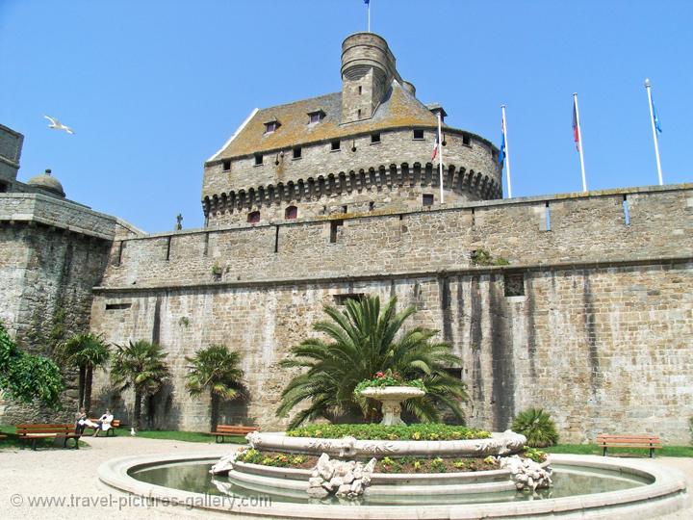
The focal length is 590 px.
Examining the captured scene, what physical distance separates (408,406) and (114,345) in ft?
38.9

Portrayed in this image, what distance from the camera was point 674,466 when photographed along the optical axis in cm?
1178

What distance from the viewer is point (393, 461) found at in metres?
9.16

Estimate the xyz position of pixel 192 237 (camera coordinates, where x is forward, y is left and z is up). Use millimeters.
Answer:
(21828, 5681, 832)

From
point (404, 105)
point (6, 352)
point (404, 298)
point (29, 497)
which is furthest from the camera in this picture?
point (404, 105)

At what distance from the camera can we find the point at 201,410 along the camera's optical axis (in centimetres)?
1956

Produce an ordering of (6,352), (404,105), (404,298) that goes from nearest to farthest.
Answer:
(6,352), (404,298), (404,105)

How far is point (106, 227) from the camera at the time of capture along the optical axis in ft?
75.3

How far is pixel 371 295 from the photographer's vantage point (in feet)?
60.8

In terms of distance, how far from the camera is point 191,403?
1978 centimetres

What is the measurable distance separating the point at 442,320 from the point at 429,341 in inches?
30.7

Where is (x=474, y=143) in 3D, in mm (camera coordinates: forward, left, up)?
(30719, -6600, 6002)

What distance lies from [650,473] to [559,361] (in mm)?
6547

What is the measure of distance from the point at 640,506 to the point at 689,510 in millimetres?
978

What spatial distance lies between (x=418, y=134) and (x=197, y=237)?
1356cm

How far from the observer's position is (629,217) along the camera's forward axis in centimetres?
1678

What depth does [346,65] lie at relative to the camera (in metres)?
33.9

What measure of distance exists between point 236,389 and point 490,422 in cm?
801

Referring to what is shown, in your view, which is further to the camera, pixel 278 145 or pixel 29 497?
pixel 278 145

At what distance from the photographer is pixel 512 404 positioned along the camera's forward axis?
16250mm

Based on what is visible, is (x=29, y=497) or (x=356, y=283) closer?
(x=29, y=497)

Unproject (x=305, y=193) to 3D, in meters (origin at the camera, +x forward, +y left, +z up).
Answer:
(31.80, 2.19, 3.58)
